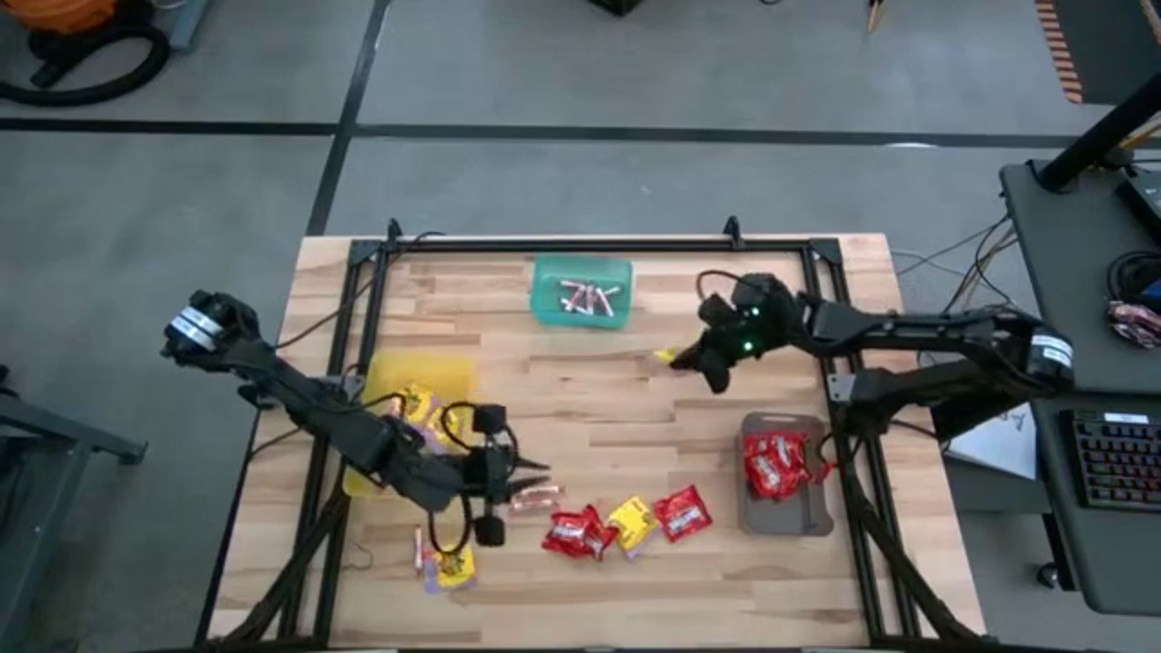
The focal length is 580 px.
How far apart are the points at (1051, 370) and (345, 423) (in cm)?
83.8
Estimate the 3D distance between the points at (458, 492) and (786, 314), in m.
0.512
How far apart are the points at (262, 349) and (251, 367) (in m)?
0.023
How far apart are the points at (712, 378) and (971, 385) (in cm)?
33.3
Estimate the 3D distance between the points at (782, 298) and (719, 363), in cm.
12.8
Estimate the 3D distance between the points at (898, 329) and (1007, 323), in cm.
11.6
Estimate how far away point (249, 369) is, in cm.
66.3
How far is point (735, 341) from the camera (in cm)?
87.7
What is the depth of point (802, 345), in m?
0.805
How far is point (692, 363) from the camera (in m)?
0.927
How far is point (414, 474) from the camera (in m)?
0.667
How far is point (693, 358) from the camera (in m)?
0.922
